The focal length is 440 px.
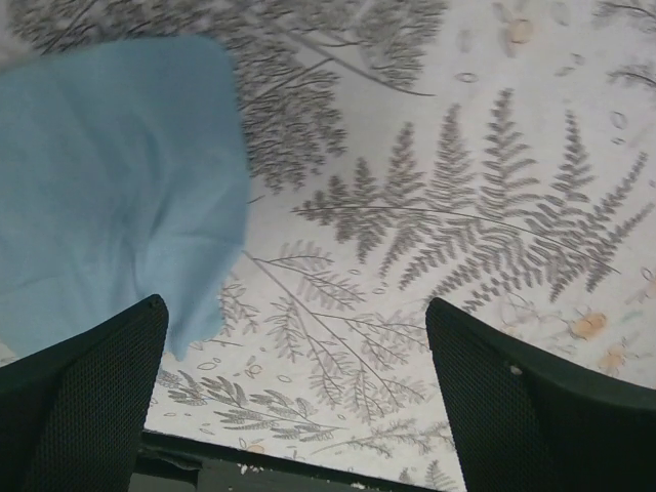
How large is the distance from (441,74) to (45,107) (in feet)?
0.435

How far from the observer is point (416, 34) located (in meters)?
0.147

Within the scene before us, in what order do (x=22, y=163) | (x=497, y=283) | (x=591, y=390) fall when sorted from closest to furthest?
(x=591, y=390) < (x=22, y=163) < (x=497, y=283)

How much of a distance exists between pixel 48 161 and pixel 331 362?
0.497ft

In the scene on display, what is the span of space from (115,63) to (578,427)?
5.88 inches

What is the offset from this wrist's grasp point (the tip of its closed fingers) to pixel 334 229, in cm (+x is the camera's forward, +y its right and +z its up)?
(3.3, 1.3, 2.7)

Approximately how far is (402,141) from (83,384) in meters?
0.130

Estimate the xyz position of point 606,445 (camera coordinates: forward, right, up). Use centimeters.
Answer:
(6.4, 4.0, -2.9)

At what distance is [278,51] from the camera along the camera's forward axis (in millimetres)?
143

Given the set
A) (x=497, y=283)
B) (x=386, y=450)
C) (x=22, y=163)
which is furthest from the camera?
(x=386, y=450)

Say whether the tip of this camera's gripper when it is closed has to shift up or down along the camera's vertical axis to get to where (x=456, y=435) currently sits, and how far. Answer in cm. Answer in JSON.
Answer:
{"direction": "down", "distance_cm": 3.2}

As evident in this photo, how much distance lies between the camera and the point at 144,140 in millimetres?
146

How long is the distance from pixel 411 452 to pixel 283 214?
0.614 ft

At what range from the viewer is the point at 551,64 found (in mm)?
160

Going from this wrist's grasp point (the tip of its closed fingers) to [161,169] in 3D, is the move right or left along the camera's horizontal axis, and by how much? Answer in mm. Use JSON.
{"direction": "left", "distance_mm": 48}

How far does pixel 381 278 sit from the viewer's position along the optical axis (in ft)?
0.651

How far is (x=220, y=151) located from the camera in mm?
153

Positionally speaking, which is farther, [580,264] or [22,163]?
[580,264]

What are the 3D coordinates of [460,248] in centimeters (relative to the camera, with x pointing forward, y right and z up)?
(19.7, 5.8, -0.1)

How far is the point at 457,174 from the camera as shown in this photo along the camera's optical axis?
177 mm

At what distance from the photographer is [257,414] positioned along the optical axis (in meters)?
0.234

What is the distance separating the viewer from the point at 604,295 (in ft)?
0.745

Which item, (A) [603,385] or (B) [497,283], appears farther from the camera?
(B) [497,283]

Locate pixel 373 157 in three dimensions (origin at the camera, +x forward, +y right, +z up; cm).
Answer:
(16.8, 1.7, 3.3)

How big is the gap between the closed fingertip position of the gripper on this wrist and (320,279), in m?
0.046

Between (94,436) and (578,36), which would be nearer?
(94,436)

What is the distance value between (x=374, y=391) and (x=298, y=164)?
136mm
